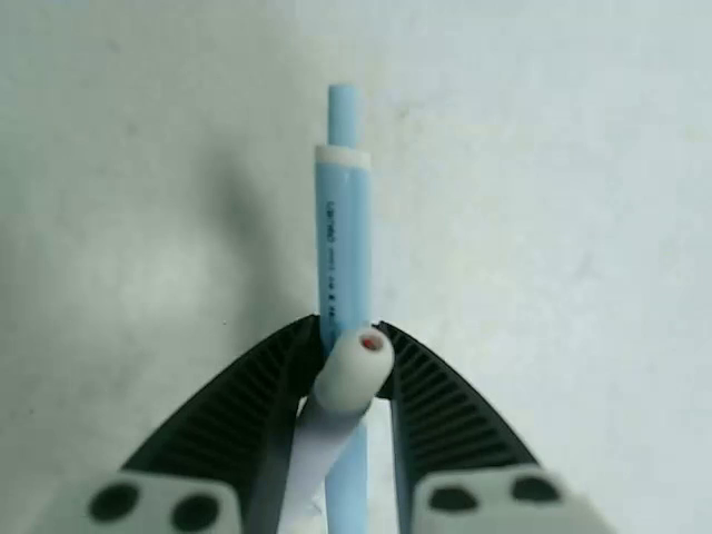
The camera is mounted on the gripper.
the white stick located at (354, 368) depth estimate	11.1 cm
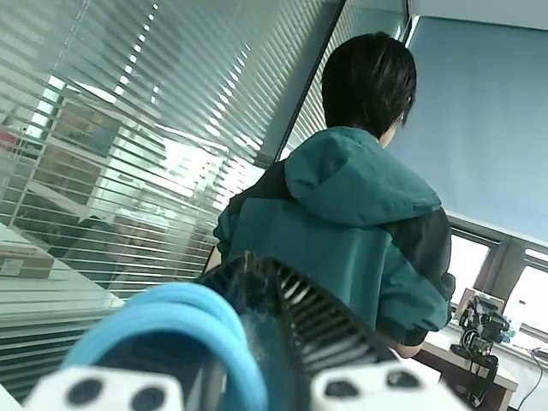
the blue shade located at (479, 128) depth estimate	206.4 cm
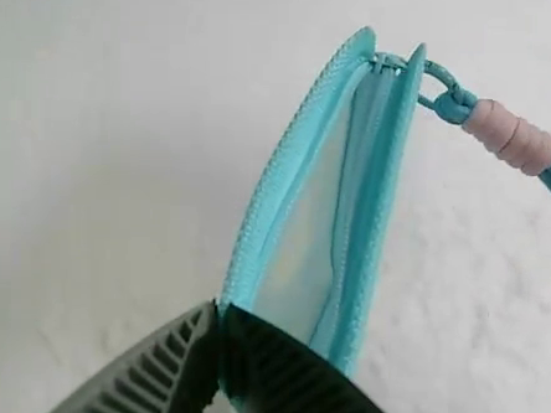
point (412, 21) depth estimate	40.0 cm
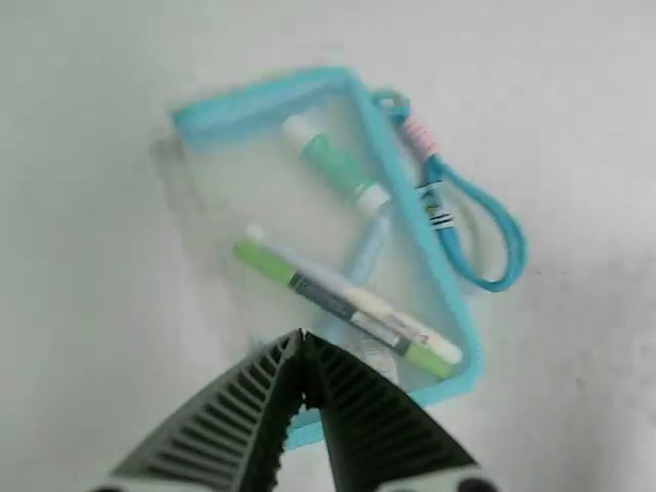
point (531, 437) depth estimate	26.4 cm
